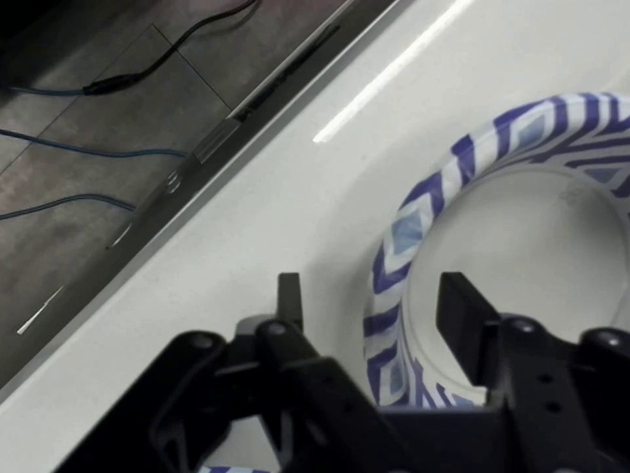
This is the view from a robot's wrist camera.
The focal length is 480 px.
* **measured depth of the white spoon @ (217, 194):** white spoon not visible
